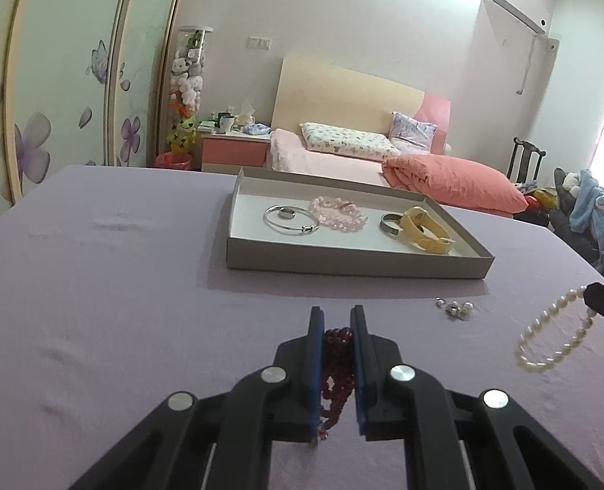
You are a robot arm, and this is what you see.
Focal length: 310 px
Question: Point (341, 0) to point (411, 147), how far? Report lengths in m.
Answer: about 1.301 m

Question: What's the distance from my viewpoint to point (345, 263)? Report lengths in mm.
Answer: about 304 mm

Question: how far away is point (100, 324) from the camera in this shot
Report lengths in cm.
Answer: about 20.0 cm

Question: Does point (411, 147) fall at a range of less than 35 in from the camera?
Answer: no

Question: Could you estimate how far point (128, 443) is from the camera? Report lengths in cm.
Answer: about 4.9 cm

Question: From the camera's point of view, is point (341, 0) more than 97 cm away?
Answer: yes

